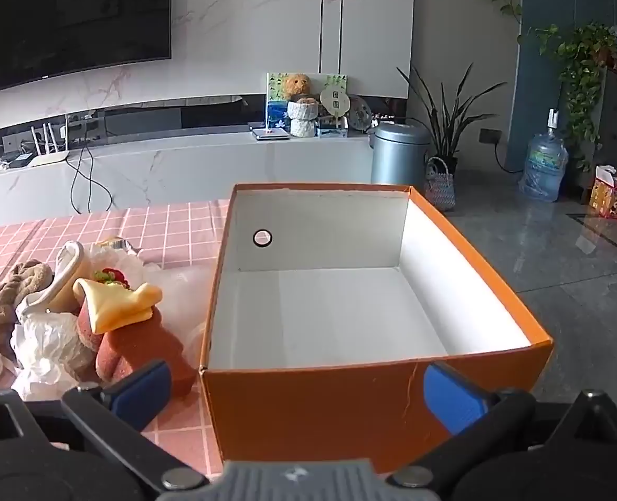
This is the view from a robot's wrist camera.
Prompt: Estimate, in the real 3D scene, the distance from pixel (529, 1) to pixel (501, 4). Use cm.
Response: 23.5 cm

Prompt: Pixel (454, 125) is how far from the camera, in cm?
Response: 196.5 cm

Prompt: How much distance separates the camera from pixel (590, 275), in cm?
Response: 135.5 cm

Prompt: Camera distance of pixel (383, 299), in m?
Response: 0.439 m

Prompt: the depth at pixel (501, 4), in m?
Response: 1.775 m

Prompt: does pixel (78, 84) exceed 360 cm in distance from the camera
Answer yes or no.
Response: No

